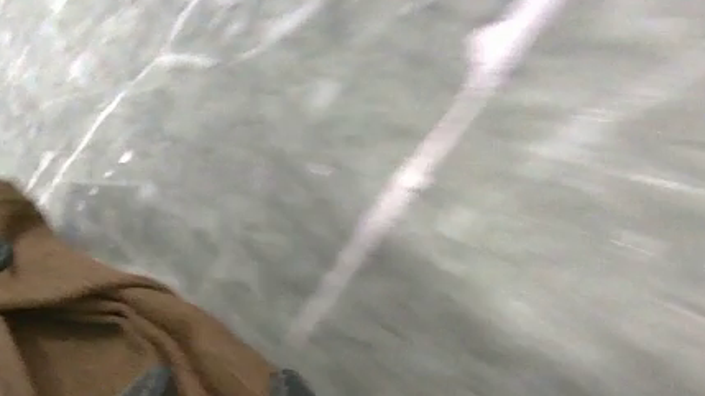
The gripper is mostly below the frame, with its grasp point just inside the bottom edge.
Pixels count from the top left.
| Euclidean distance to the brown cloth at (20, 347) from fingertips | 8.2 cm |
